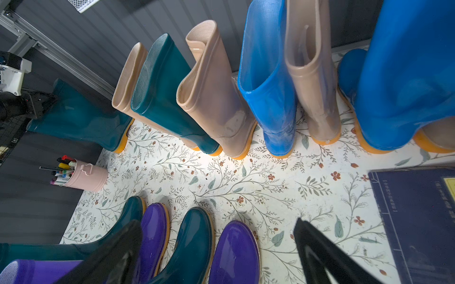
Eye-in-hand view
After an up-down flip of the picture, where would the bright blue boot at x=397, y=81 sit relative to the beige boot at x=209, y=98: right or left? Answer: right
Working left-to-right across the frame, which of the bright blue boot at x=397, y=81 and the beige boot at x=209, y=98 gets handled last, the bright blue boot at x=397, y=81 or the beige boot at x=209, y=98? Answer: the bright blue boot
